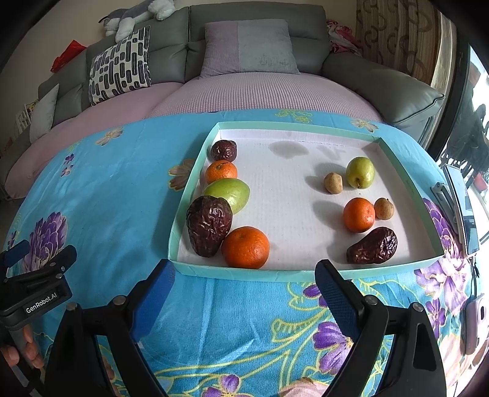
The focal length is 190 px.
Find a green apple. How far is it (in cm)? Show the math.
Pixel: (231, 189)
Endpoints: (213, 182), (246, 203)
Apparent size = sqrt((246 - 213)^2 + (203 - 182)^2) = 39 px
Actual size: about 3.8 cm
Depth = focal length * actual size / apparent size = 190 * 3.8 / 39 = 18.5 cm
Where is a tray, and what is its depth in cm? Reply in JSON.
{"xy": [284, 162], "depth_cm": 24.7}
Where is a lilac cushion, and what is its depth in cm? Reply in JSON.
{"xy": [226, 51], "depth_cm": 55.3}
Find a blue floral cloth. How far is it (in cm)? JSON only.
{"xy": [106, 197], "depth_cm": 22.6}
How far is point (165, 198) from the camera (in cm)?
21.9
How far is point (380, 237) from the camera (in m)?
0.137
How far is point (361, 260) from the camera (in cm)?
14.1
